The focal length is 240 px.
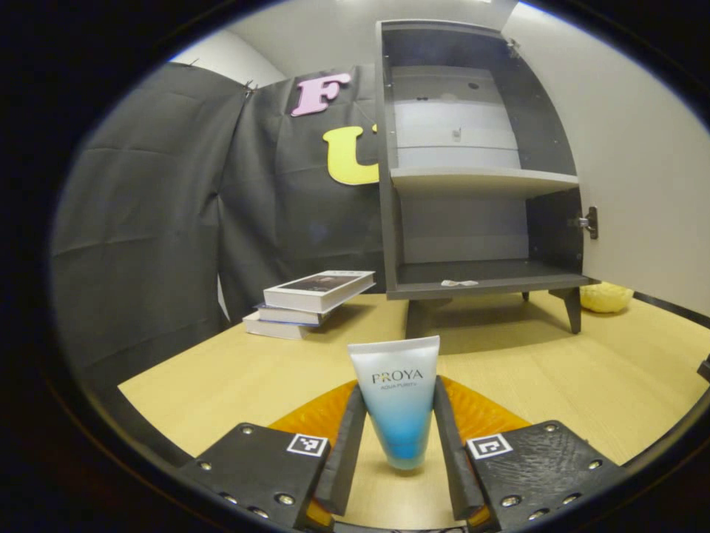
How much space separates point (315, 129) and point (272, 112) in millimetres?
325

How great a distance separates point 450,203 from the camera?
57.1 cm

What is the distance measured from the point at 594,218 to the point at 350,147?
926 mm

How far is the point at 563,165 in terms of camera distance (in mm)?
300

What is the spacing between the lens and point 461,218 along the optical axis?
572 millimetres

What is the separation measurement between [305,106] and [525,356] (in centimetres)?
138.7

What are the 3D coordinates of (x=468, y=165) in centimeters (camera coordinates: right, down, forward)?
(31.2, -33.5, 56.4)

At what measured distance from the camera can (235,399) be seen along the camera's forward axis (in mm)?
292

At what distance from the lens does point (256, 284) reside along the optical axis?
1.04 m

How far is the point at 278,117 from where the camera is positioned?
935mm

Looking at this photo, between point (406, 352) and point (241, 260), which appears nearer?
point (406, 352)

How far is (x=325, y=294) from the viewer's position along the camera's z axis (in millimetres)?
492

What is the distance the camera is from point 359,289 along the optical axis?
2.068 ft

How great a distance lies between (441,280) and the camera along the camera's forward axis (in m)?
0.40

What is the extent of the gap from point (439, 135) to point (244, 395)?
0.84 metres

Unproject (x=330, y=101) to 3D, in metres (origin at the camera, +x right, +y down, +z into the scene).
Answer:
(-0.169, -0.915, 0.900)

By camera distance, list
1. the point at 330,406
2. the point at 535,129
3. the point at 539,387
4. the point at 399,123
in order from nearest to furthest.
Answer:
the point at 330,406 → the point at 539,387 → the point at 535,129 → the point at 399,123

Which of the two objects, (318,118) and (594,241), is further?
(318,118)

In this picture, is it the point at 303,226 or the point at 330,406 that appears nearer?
the point at 330,406

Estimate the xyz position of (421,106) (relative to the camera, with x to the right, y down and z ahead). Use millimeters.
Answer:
(177, -577, 562)

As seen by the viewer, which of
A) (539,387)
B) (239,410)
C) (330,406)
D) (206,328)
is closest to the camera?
(330,406)

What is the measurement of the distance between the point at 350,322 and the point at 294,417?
54.1 cm

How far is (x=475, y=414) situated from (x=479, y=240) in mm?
590
